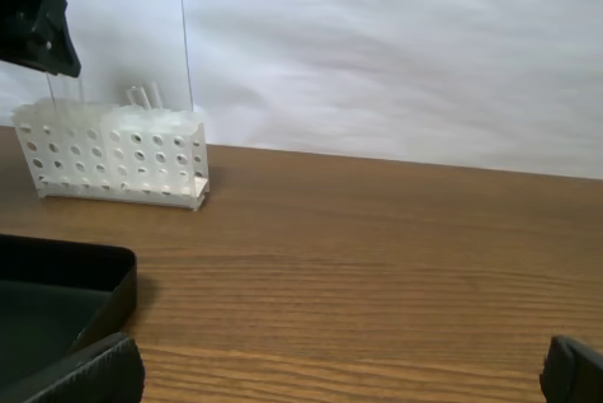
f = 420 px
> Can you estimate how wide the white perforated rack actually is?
0.102 metres
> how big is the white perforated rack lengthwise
0.185 metres
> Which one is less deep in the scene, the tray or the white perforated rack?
the tray
